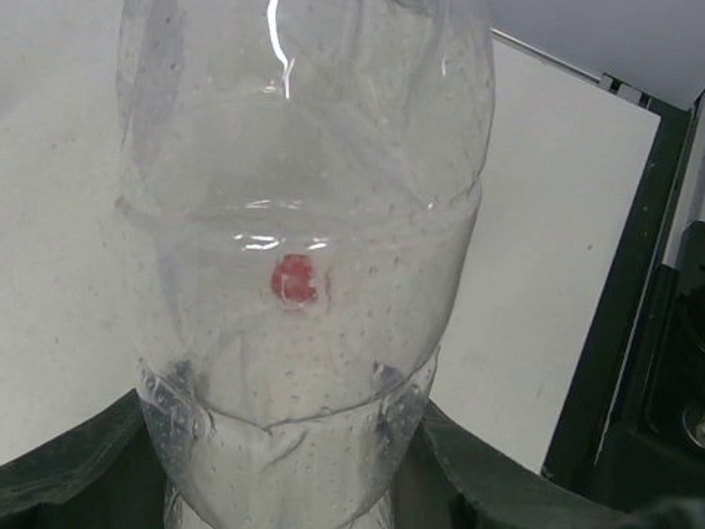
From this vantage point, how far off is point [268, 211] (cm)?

11.0 centimeters

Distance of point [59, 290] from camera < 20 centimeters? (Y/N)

N

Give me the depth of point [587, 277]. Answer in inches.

18.0 inches

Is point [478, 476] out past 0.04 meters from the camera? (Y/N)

Y

